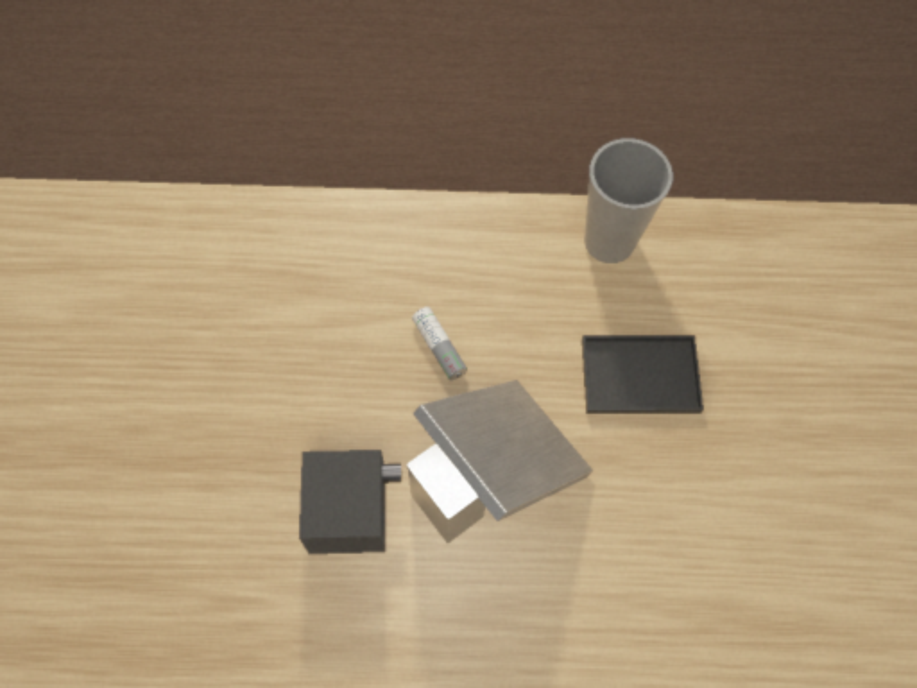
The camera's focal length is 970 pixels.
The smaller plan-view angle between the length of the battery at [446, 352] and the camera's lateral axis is 60°.
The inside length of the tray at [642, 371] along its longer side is 92 millimeters.
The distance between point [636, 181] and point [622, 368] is 159 millimeters.
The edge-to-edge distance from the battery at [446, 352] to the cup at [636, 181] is 152 millimeters.
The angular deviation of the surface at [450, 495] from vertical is 90°.
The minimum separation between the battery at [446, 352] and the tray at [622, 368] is 99 millimeters.
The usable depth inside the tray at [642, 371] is 8 millimeters.
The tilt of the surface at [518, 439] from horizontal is 45°.
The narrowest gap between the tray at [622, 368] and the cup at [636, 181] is 74 millimeters.
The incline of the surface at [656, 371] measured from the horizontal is 0°.
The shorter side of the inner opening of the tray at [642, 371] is 64 millimeters.
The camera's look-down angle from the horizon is 66°.
